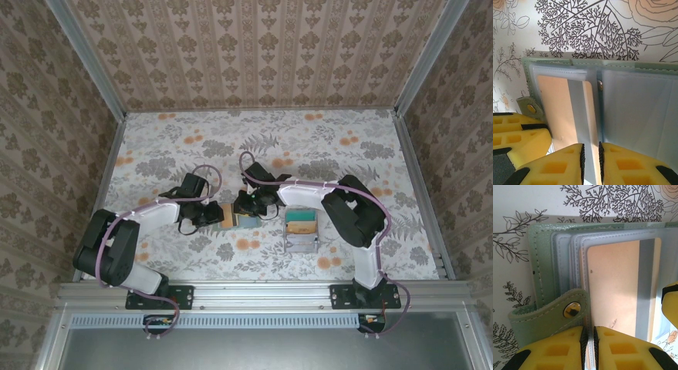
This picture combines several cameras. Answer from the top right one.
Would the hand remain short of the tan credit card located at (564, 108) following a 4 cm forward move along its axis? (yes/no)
no
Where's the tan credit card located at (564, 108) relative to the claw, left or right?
left
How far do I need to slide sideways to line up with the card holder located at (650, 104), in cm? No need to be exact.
right 3 cm
